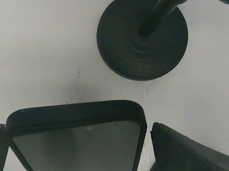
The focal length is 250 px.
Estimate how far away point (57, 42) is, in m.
0.32
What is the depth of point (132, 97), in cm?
31.1
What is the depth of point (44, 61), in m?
0.31
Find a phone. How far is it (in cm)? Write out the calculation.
Location: (78, 154)
Edges: (20, 160), (141, 148)
Size in the image = √((141 − 20)² + (160 − 148)²) = 122 px
Physical size ≈ 7.5 cm
Distance = focal length × physical size ÷ size in the image = 250 × 7.5 ÷ 122 = 15.4 cm
